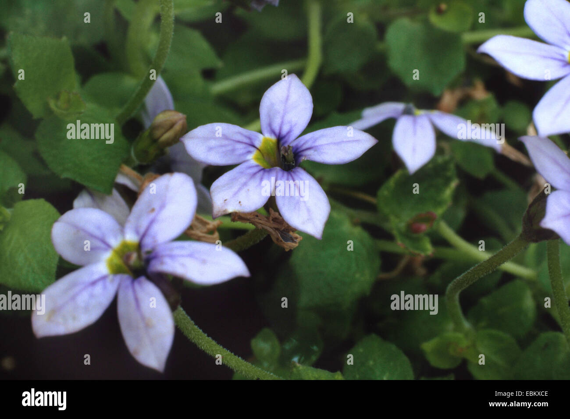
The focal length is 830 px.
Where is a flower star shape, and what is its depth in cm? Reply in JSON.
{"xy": [131, 267], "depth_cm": 5.3}
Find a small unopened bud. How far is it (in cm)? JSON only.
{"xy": [159, 136], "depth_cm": 6.0}
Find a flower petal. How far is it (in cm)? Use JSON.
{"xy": [197, 262], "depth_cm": 5.0}
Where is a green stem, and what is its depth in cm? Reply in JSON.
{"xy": [217, 348], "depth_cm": 5.7}
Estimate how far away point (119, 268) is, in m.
0.05
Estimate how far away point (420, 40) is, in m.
0.08
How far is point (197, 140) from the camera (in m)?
0.05
